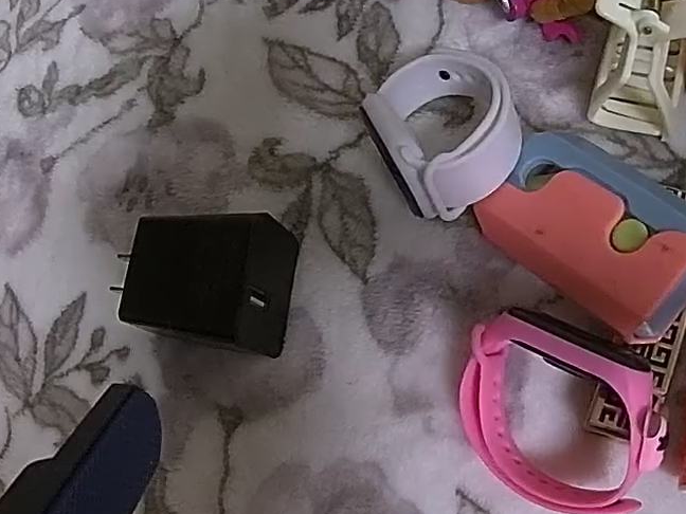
the white watch near (447, 182) depth = 18.9 cm
the black charger block near (206, 278) depth = 19.1 cm
the pink watch near (571, 349) depth = 16.6 cm
estimated width of the white watch near (447, 182) = 4.3 cm
